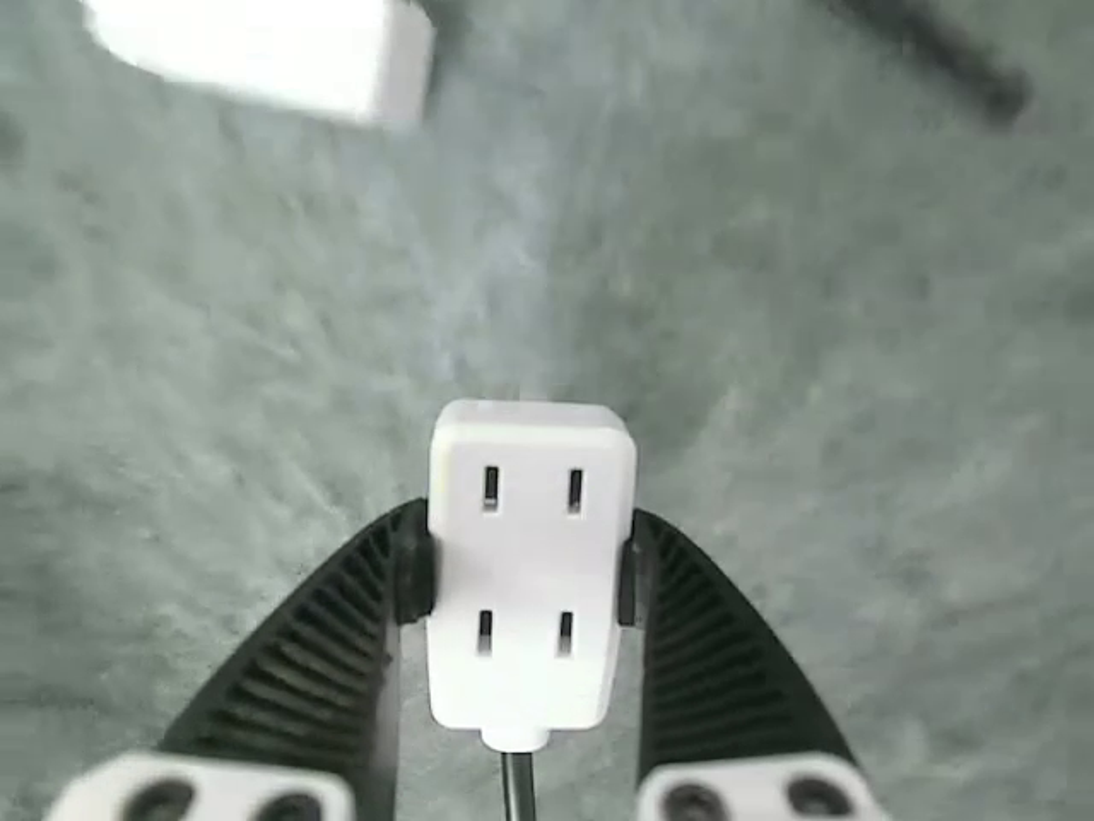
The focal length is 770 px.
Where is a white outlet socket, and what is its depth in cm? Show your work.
Location: (532, 599)
Endpoints: (437, 574), (618, 580)
Size in the image = sqrt((618 - 437)**2 + (580 - 574)**2) = 181 px
Real size ~ 2.9 cm
Depth = focal length * real size / size in the image = 770 * 2.9 / 181 = 12.3 cm
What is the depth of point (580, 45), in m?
0.142
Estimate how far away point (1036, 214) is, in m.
0.144
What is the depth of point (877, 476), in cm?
16.0
